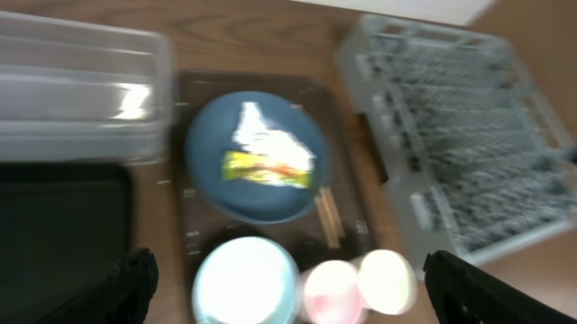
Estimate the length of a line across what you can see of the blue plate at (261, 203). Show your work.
True span: about 19.9 cm
Opposite edges: (196, 118), (315, 194)
Span in the image = sqrt((315 - 196)^2 + (194 - 118)^2) = 141 px
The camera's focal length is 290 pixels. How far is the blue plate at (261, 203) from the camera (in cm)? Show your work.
Depth = focal length * true span / span in the image = 290 * 19.9 / 141 = 40.9 cm
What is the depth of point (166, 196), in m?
0.39
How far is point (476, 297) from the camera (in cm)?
6.8
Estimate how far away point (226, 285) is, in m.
0.36
